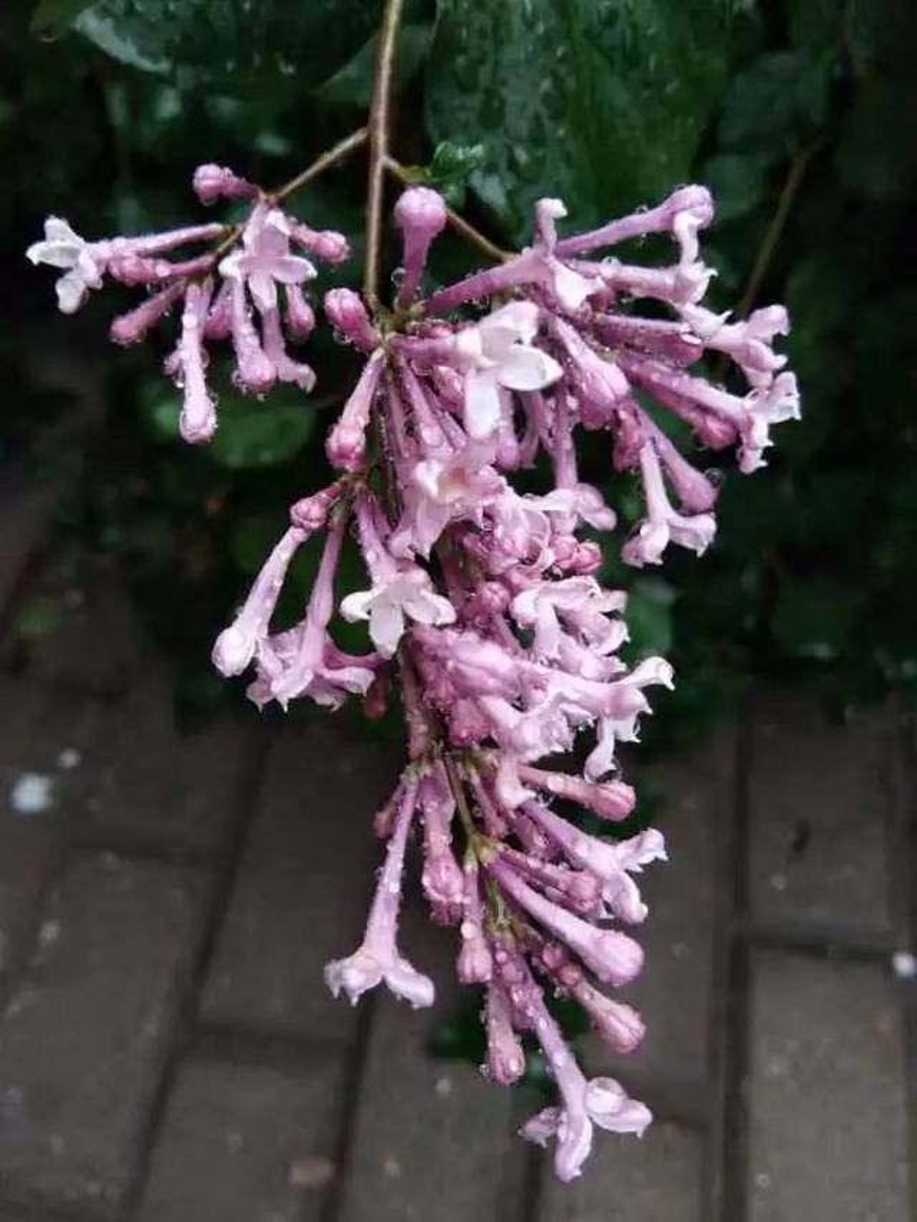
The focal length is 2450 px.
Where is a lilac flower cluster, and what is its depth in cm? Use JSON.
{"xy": [480, 575], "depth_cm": 23.1}
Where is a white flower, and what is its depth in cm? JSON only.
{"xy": [502, 363], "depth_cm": 21.5}
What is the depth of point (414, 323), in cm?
23.2
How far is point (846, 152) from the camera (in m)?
0.340
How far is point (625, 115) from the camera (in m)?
0.268
